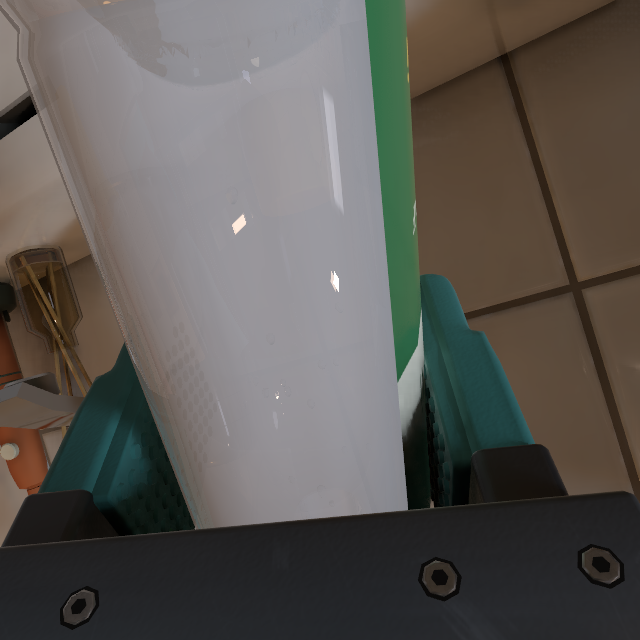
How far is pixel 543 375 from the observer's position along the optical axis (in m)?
0.273

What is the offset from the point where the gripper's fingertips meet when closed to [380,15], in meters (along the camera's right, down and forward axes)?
(0.012, -0.043, -0.073)

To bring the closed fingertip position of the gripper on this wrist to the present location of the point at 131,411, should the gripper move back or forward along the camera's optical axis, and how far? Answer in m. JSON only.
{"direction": "back", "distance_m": 0.036}

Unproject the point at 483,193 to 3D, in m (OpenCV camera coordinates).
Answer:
(0.089, -0.069, 0.273)

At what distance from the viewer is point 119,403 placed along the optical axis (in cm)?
9.6

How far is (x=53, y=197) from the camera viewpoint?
0.864ft

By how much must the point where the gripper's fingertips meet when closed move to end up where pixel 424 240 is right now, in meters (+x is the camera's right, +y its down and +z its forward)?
(0.065, -0.054, 0.159)

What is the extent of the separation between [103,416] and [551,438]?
25.2 centimetres

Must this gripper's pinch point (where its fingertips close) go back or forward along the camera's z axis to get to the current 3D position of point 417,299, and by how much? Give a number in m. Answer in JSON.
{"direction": "back", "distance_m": 0.047}

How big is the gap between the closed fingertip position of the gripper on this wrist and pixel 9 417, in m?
0.132

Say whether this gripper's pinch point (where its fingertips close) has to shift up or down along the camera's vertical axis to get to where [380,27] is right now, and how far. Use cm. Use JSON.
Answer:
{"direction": "up", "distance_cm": 4.2}

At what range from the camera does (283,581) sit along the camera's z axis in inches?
2.35

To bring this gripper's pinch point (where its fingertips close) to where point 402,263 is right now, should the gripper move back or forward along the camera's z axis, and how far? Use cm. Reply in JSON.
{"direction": "back", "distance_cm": 5.7}

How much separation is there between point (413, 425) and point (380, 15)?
6.2 centimetres

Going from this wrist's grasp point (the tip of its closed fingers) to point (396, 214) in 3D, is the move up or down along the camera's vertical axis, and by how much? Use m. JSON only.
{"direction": "up", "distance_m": 0.022}

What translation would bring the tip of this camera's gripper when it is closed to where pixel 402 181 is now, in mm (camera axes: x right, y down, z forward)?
(16, -27, -61)

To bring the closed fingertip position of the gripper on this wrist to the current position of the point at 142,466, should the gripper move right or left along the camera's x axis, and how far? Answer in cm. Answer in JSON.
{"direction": "left", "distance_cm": 2.8}

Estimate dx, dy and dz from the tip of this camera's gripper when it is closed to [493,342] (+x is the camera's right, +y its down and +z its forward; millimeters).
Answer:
(102, 5, 150)

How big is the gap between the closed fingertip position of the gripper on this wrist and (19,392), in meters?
0.111
